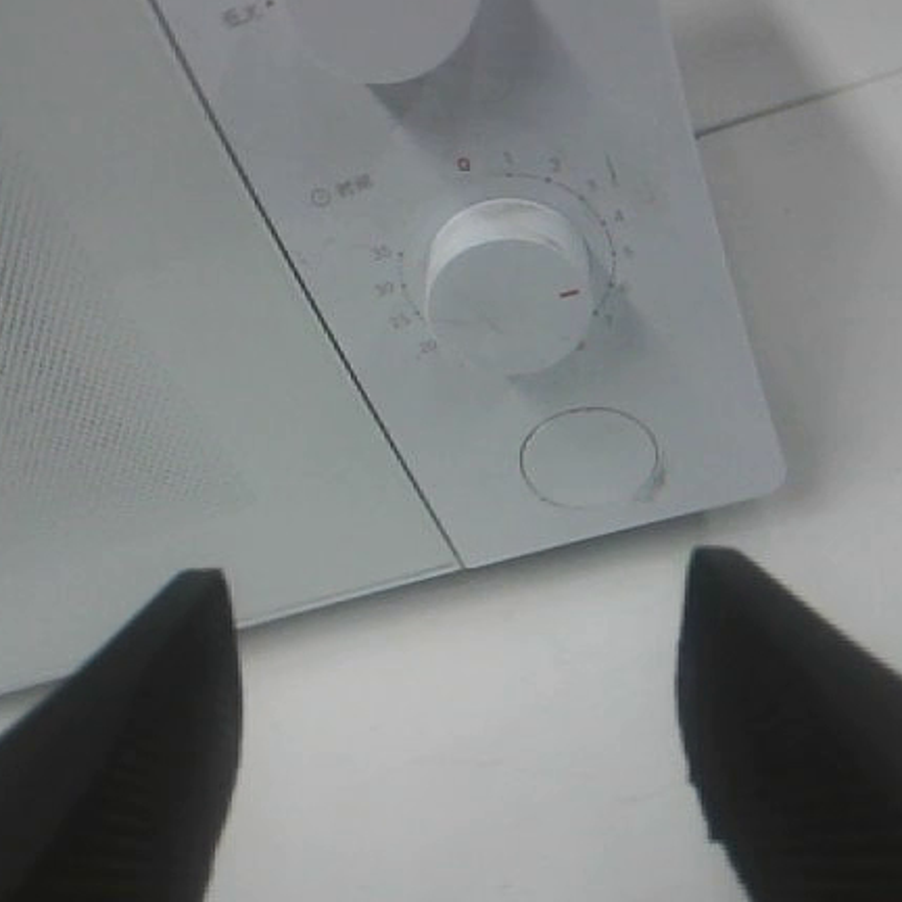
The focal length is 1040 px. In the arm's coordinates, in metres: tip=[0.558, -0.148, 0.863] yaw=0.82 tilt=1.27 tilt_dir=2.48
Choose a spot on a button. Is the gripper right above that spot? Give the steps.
Button: pixel (587, 460)
Going straight down, the gripper lands: below the image
Offset right in the image ≈ 0.015 m
Offset up in the image ≈ 0.117 m
Image right, in the arm's axes = (cos(yaw), sin(yaw)) = (cos(0.82), sin(0.82)) = (0.682, 0.731)
Image up, in the arm's axes = (-sin(yaw), cos(yaw)) = (-0.731, 0.682)
Move = offset right * image right + offset up * image up = 0.015 * (0.682, 0.731) + 0.117 * (-0.731, 0.682) = (-0.075, 0.091) m
Goal = tip + move = (0.558, -0.148) + (-0.075, 0.091) = (0.483, -0.057) m
Length of the move = sqrt((-0.075)^2 + 0.091^2) = 0.118 m
Lined up (within 0.02 m)? 0.118 >= 0.02, so no
